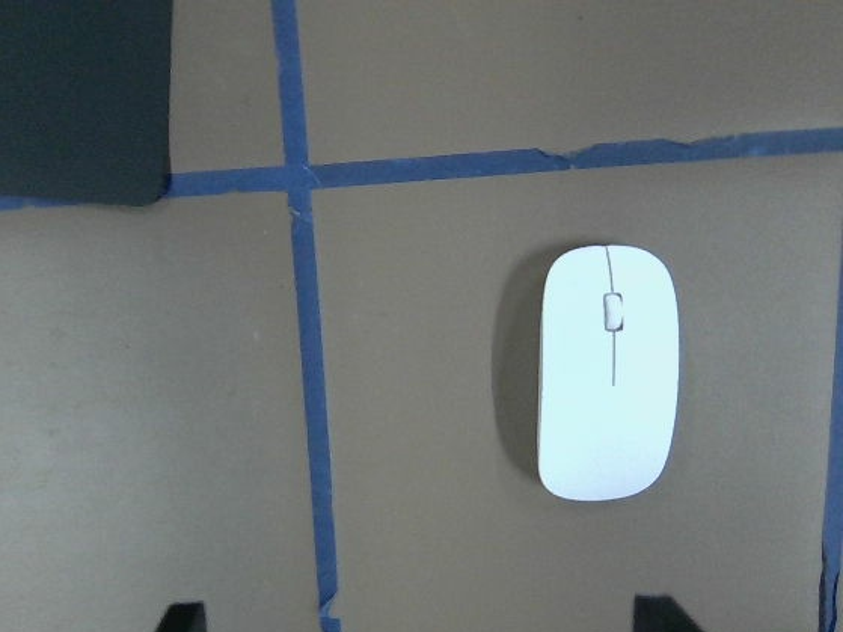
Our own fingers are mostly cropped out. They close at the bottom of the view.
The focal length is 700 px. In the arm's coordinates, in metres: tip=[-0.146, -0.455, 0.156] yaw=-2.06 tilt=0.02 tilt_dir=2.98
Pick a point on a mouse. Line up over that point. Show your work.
Mouse: at (610, 305)
Going straight down, the gripper lands at: (388, 442)
Gap right in the image ≈ 0.092 m
Gap up in the image ≈ 0.061 m
Image right, in the arm's axes = (cos(yaw), sin(yaw)) = (cos(-2.06), sin(-2.06)) = (-0.470, -0.883)
Image up, in the arm's axes = (-sin(yaw), cos(yaw)) = (0.883, -0.470)
Move = gap right × image right + gap up × image up = 0.092 × (-0.470, -0.883) + 0.061 × (0.883, -0.470) = (0.011, -0.110) m
Goal = tip + move = (-0.146, -0.455) + (0.011, -0.110) = (-0.135, -0.565) m
Distance to move = √(0.011² + (-0.110)²) = 0.111 m
Lined up already (within 0.02 m)? 0.111 ≥ 0.02, so no
